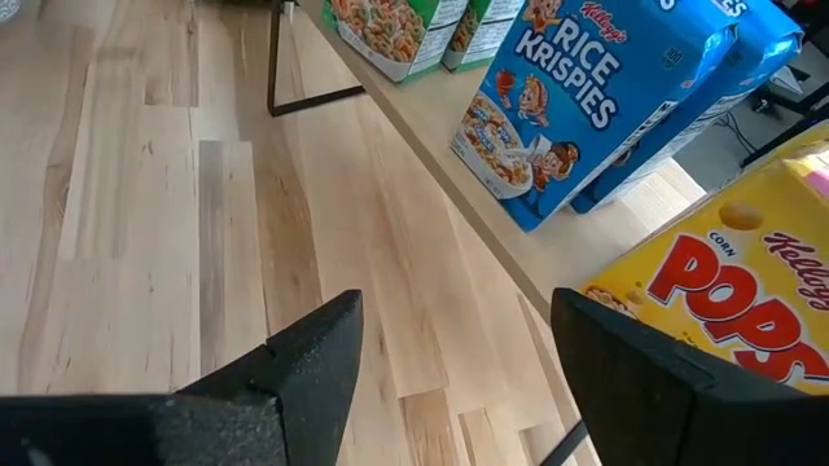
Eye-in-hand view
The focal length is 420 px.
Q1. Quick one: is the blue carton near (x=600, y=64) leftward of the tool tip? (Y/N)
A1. N

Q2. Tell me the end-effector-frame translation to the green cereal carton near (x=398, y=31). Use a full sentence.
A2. Move the gripper 1.0 inches to the left, 3.2 inches up and 6.9 inches forward.

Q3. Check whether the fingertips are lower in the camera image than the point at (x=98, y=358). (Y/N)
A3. N.

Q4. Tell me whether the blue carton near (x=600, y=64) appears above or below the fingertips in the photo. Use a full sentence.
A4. In the photo, the blue carton near (x=600, y=64) is above the fingertips.

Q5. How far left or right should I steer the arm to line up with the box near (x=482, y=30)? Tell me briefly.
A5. Close to 1.1 inches to the right.

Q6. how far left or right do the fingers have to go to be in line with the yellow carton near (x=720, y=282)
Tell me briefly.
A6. I'd say 3.8 inches to the right.

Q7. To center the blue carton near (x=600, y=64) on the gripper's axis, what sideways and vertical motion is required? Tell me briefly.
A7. Shift 2.4 inches to the right and 2.4 inches up.

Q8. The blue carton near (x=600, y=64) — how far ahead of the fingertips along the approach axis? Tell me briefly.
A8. 3.5 inches ahead.

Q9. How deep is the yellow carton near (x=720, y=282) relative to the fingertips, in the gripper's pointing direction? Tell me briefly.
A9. I'd say 1.6 inches.

